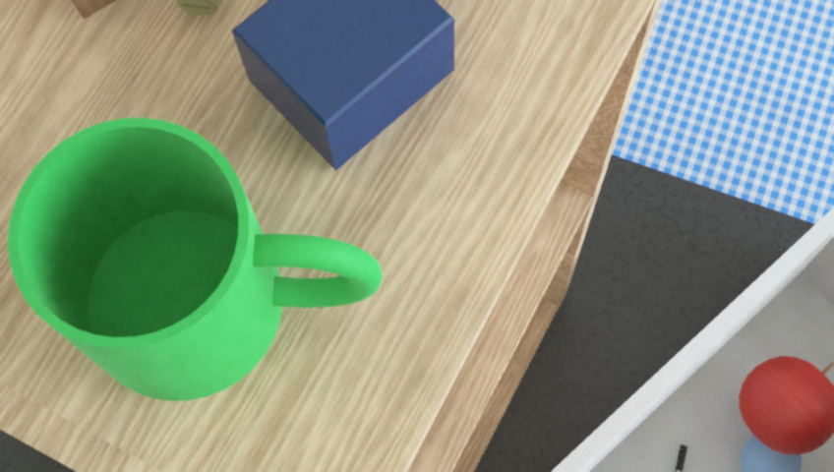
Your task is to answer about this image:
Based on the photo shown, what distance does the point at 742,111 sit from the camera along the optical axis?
68.23 inches

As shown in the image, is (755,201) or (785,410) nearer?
(785,410)

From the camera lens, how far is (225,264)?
45.6 centimetres

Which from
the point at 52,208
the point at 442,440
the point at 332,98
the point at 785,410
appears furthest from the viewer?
the point at 785,410

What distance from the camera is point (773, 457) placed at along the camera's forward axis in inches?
34.24

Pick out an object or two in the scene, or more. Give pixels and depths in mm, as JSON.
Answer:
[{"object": "block", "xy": [345, 65], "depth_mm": 435}]

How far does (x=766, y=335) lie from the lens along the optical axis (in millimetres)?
935

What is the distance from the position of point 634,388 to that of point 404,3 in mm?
545

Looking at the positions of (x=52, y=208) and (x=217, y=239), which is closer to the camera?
(x=52, y=208)

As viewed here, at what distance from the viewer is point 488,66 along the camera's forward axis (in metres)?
0.48

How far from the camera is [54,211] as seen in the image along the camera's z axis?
40.5 cm

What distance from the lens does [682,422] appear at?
0.92m

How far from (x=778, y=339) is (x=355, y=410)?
563 millimetres

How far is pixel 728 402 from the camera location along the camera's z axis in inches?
36.26

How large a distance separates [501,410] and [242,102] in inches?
18.97

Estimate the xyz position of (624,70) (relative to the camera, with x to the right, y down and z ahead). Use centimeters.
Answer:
(8.8, -7.1, 56.1)

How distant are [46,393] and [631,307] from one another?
1.878 feet

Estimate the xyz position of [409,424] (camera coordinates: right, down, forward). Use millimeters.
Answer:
(-2, 63, 441)
